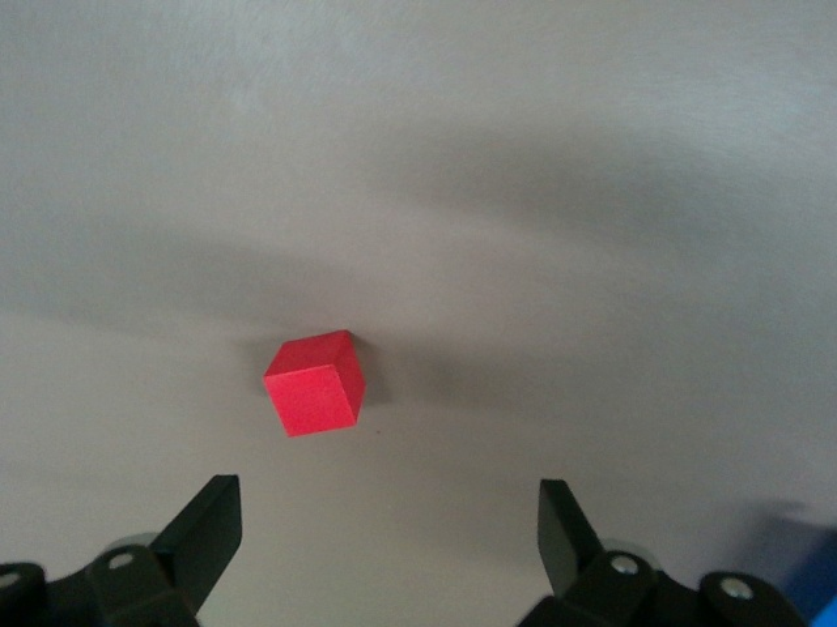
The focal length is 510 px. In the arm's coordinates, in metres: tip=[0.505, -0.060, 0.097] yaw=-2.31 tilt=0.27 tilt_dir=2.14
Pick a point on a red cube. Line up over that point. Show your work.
Red cube: at (315, 384)
Where the gripper would land: (414, 379)
Gap right in the picture ≈ -0.040 m
Gap up in the picture ≈ 0.013 m
Picture right, in the arm's axes = (cos(yaw), sin(yaw)) = (cos(-2.31), sin(-2.31)) = (-0.674, -0.739)
Picture up, in the arm's axes = (-sin(yaw), cos(yaw)) = (0.739, -0.674)
Move = gap right · picture right + gap up · picture up = -0.040 · (-0.674, -0.739) + 0.013 · (0.739, -0.674) = (0.037, 0.021) m
Goal = tip + move = (0.505, -0.060) + (0.037, 0.021) = (0.542, -0.039) m
Distance to move = √(0.037² + 0.021²) = 0.043 m
Lined up already (within 0.02 m)? 0.043 ≥ 0.02, so no
